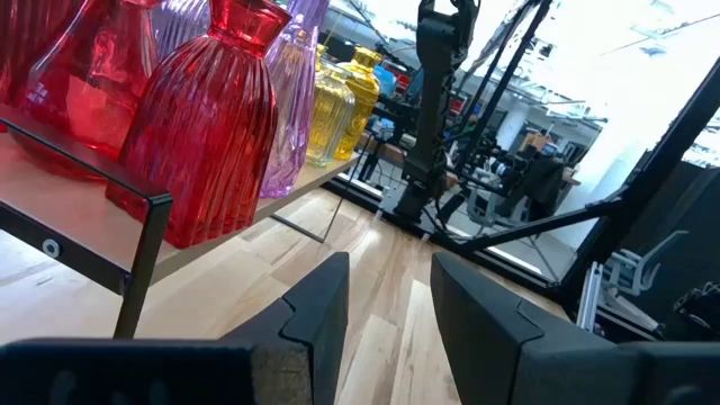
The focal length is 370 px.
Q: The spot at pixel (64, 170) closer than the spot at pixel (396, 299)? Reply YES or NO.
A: YES
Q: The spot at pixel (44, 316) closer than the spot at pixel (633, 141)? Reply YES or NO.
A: YES
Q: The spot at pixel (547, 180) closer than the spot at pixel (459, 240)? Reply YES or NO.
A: NO
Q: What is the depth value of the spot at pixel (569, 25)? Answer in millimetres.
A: 4264 mm
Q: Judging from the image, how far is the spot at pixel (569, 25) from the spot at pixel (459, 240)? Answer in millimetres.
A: 4696 mm
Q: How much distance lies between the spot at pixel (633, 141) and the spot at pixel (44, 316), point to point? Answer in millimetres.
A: 4865 mm
